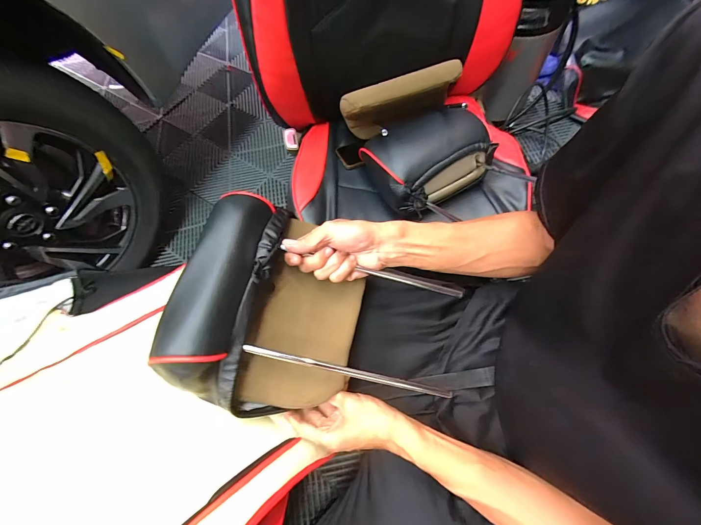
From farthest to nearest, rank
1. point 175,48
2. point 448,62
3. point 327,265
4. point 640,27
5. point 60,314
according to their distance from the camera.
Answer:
point 175,48 → point 640,27 → point 448,62 → point 60,314 → point 327,265

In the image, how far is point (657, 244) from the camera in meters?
0.20

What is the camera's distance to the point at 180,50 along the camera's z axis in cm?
114.8

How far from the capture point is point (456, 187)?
2.006ft

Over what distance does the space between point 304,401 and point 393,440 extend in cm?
11.7

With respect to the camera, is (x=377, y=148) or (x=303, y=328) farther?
(x=377, y=148)

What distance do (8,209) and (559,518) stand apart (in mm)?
1033

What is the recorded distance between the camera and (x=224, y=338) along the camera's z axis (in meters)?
0.33

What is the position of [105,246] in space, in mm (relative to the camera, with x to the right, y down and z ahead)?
(-660, -43, 811)

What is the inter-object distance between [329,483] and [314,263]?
0.56 metres

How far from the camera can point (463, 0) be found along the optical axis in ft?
2.03

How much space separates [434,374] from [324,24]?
2.192 feet

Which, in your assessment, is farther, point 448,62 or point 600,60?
point 600,60

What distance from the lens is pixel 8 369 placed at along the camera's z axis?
0.41 meters

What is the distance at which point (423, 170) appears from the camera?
566mm

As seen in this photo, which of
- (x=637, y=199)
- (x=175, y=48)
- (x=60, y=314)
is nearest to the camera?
(x=637, y=199)

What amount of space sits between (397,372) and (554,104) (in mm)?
1194

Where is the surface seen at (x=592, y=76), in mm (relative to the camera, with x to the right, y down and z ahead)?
(828, -635, 1028)

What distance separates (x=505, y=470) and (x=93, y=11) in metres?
1.60

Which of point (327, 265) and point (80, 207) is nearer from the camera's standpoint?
point (327, 265)

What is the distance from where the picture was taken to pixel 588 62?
100.4 centimetres

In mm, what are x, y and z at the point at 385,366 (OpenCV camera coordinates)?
(55, 165, 476)

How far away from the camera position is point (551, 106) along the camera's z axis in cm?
110.6
